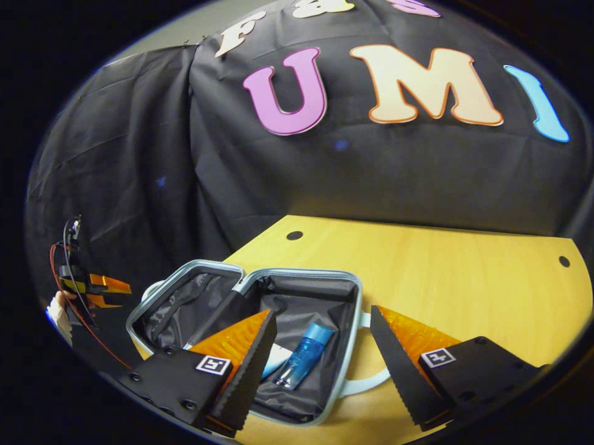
Please tell me the depth of the wooden table @ (456, 272) as seen from the camera.
A: 17.2 cm
B: 9.0 cm
C: 33.0 cm
C

Answer this for the image: the blue bottle @ (303, 356) closer to the camera than the suitcase @ (295, 272)?
A: No
B: Yes
B

distance from camera to pixel (295, 307)?
A: 17.1 cm
B: 35.4 cm
C: 8.2 cm
D: 4.0 cm
B

Camera distance of pixel (305, 212)?
A: 74.5 cm
B: 292.8 cm
C: 580.5 cm
D: 147.7 cm
A

Pixel (487, 279) and pixel (389, 181): which is further from the camera?
A: pixel (487, 279)
B: pixel (389, 181)
B

Which is nearer to the camera, would you say: pixel (238, 256) or pixel (378, 186)?
A: pixel (238, 256)
B: pixel (378, 186)
B

Pixel (278, 230) is how far from the camera?
A: 165.8 cm
B: 110.4 cm
C: 48.9 cm
D: 73.5 cm
D

Distance of the blue bottle @ (303, 356) relative to the wooden table @ (456, 272)?
A: 18.5 cm
B: 38.0 cm
B

